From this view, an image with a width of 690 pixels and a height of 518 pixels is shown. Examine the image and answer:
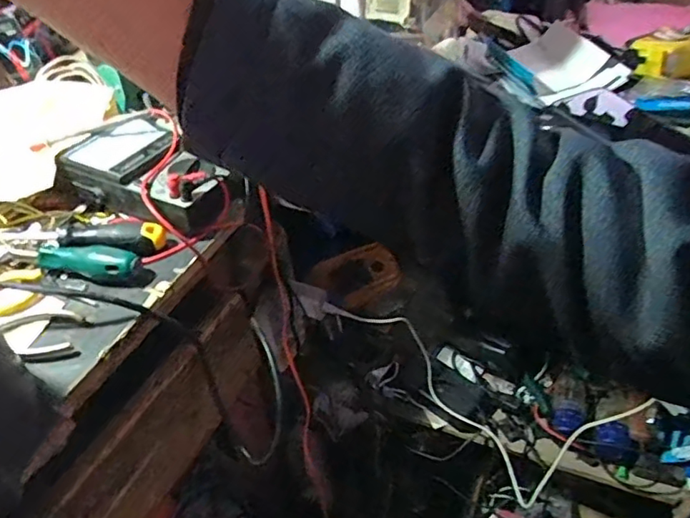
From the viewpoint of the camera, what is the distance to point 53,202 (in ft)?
1.936

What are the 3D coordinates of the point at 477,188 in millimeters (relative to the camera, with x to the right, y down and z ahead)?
(63, -33, 274)

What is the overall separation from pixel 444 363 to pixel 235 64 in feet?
2.179

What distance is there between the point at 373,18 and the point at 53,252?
48.0 cm

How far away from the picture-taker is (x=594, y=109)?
1.990 ft

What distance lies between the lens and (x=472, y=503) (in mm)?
968

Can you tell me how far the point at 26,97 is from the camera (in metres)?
0.601

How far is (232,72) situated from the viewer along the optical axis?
266mm

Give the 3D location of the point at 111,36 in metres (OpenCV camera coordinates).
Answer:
(-0.105, -0.100, 0.259)

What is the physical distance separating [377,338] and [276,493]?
0.311 meters

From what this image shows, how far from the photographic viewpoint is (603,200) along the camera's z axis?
256 mm

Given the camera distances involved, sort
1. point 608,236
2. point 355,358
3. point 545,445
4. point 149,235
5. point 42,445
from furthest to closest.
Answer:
point 355,358 → point 545,445 → point 149,235 → point 42,445 → point 608,236

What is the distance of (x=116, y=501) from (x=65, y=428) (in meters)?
0.120

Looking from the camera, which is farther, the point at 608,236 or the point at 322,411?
the point at 322,411

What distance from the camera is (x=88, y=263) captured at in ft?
1.645

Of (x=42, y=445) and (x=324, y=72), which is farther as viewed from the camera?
(x=42, y=445)

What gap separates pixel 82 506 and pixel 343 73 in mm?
412

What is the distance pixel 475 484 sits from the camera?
97.3 centimetres

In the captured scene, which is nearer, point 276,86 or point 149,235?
point 276,86

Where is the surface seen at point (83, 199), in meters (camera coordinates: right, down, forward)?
(-0.261, -0.059, 0.573)

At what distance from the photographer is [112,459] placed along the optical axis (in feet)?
1.607

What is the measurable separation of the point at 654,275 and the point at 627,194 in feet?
0.127

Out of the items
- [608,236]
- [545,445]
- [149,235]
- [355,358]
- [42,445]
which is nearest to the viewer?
[608,236]
